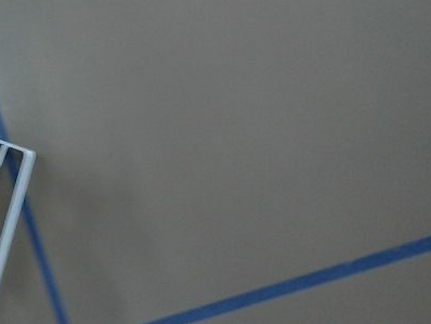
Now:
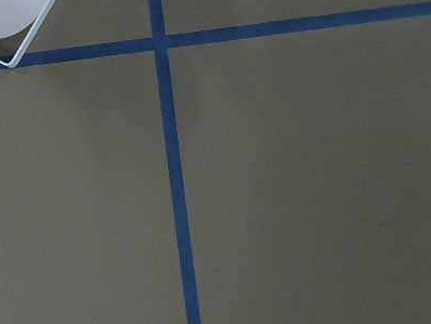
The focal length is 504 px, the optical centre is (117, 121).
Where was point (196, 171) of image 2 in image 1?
out of view
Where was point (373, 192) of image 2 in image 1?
out of view
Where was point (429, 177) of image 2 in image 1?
out of view
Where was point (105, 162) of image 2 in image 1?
out of view
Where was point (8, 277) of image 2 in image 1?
out of view
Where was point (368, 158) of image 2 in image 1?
out of view
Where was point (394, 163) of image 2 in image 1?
out of view
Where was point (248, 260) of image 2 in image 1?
out of view
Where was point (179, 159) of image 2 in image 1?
out of view
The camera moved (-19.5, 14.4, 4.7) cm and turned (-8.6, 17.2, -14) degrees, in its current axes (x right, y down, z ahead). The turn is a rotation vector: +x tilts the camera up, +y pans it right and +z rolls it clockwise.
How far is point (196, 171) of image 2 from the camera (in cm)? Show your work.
Match in image 1: out of view, so can't triangulate
Depth ≈ 37.1 cm
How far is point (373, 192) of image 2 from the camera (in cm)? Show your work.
Match in image 1: out of view, so can't triangulate
Depth ≈ 37.1 cm
